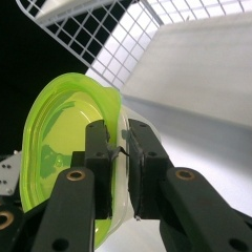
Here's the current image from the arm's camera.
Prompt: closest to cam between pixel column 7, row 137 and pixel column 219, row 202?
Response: pixel column 219, row 202

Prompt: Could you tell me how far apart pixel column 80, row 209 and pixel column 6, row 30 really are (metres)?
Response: 1.217

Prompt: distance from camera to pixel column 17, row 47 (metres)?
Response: 1.084

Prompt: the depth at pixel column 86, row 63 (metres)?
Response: 0.386

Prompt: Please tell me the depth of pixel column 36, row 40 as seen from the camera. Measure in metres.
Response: 1.122

